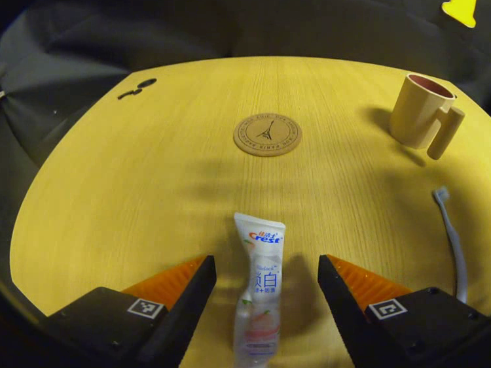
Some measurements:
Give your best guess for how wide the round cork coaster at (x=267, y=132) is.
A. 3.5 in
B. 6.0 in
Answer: A
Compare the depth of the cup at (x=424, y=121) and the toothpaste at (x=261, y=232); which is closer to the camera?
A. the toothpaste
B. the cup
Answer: A
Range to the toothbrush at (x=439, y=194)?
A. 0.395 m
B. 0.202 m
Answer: B
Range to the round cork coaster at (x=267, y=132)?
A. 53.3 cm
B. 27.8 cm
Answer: B
